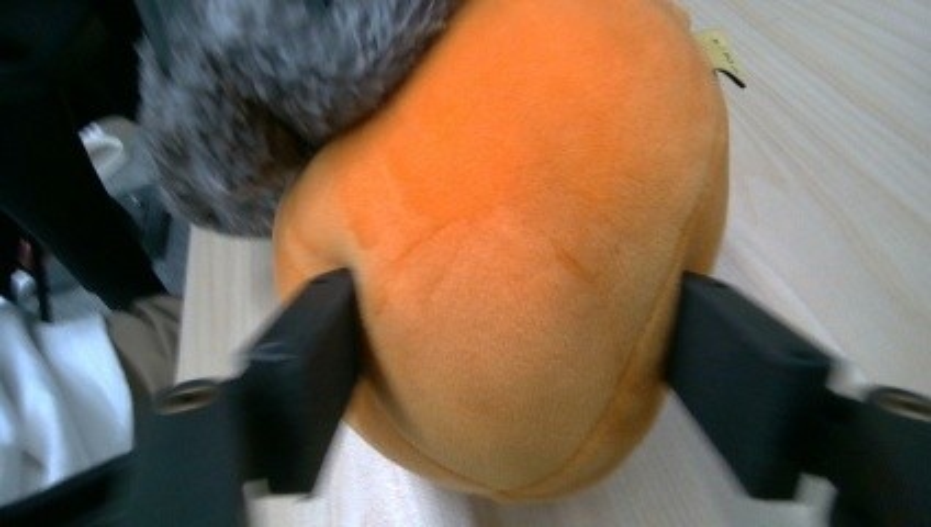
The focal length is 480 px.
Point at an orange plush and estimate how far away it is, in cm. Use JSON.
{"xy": [514, 203], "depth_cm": 7.7}
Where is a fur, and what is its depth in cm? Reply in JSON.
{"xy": [288, 66], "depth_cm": 9.1}
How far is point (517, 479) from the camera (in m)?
0.08
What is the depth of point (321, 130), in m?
0.10
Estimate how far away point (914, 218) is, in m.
0.18
